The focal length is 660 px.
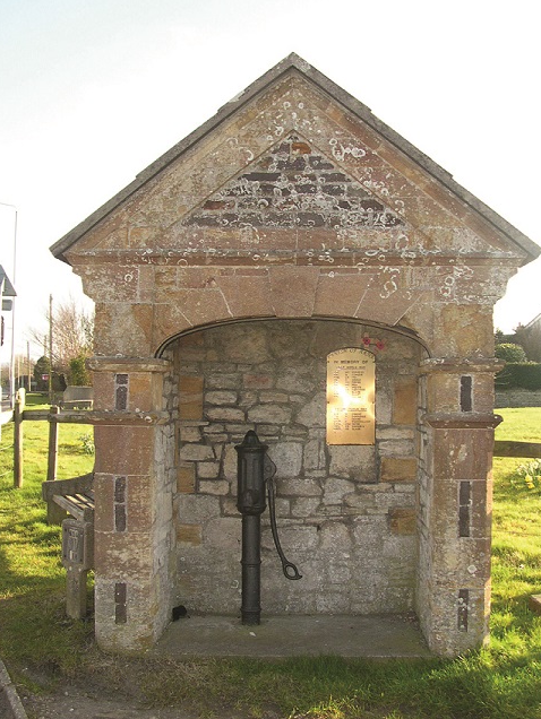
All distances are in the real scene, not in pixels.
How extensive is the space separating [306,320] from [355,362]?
25.9 inches

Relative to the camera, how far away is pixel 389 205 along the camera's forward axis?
18.0 ft

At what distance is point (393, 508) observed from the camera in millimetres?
6498

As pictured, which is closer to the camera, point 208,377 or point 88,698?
point 88,698

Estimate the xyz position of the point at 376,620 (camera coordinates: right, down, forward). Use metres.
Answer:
(1.01, 2.49, 6.32)

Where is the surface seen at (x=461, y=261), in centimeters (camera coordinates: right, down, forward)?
(157, -80, 543)

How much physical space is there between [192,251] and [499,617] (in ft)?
14.1

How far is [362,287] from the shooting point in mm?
5474

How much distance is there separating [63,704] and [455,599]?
3147 millimetres

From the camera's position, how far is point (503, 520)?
910 cm

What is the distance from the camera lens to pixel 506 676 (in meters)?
4.95

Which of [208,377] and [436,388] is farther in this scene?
[208,377]

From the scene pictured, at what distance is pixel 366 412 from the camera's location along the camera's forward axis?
6.54m

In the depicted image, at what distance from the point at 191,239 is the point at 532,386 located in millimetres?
25217

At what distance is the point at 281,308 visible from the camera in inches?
218

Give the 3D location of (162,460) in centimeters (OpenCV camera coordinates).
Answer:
(-99, 92, 604)

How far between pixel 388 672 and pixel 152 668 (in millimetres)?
1887

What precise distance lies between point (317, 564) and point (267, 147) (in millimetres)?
3974

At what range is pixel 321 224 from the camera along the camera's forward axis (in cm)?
549

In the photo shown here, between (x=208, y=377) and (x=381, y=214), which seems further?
(x=208, y=377)

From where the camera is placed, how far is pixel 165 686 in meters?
5.02
